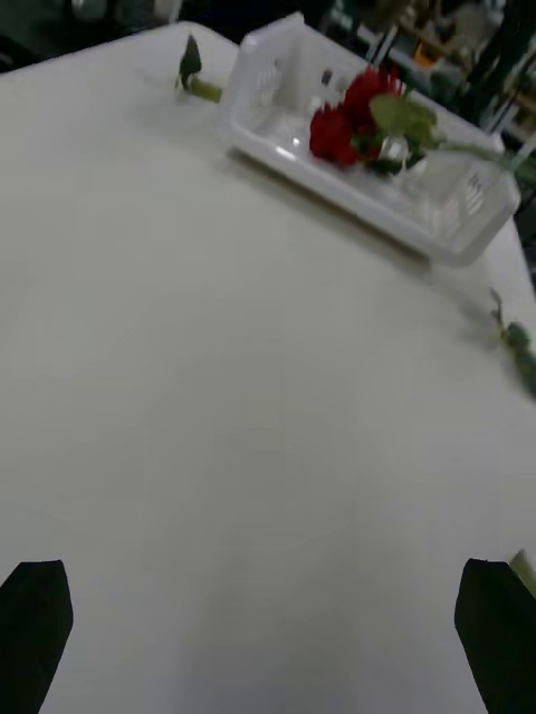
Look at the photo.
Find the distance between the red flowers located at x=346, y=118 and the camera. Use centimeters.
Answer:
roughly 59.6 centimeters
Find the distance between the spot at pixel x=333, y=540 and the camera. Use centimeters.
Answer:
roughly 28.6 centimeters
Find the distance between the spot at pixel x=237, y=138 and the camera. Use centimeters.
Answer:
roughly 51.7 centimeters
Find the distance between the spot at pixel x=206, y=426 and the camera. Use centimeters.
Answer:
roughly 30.2 centimeters
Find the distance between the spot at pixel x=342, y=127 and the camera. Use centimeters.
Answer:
roughly 58.9 centimeters
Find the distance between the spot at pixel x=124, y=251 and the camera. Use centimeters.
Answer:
roughly 37.5 centimeters
